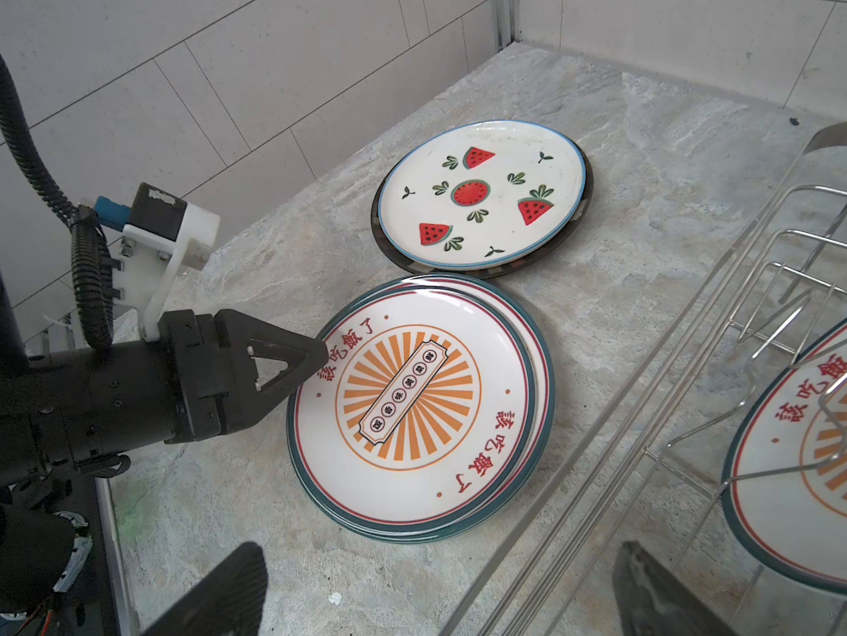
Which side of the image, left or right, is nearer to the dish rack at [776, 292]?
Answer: right
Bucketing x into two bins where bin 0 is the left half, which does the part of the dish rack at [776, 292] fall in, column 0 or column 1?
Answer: column 1
